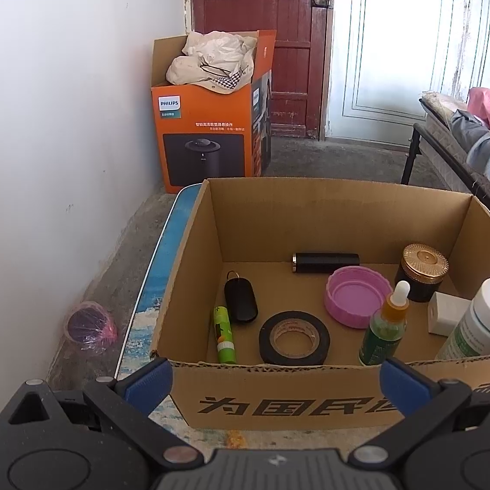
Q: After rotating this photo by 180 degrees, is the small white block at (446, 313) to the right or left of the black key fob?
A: left
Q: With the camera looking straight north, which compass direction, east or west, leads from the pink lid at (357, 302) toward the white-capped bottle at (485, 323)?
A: east
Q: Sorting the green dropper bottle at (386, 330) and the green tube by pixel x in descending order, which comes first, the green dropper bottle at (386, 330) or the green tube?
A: the green dropper bottle
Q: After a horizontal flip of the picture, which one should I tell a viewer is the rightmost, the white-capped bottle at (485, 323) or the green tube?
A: the green tube
